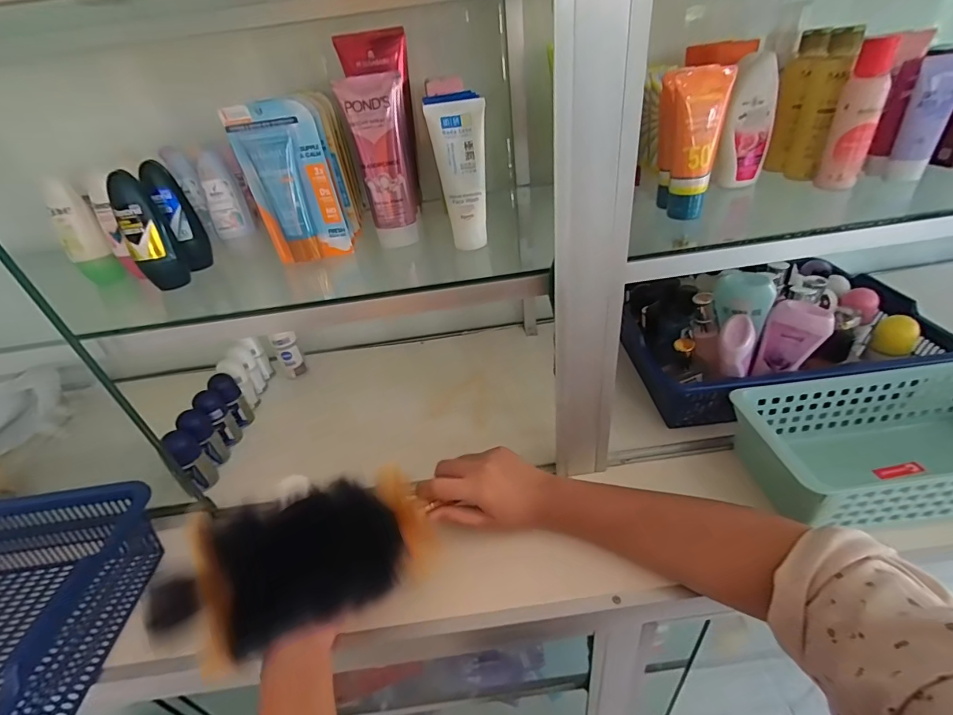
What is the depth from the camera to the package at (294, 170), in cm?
42.0
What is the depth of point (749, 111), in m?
0.447
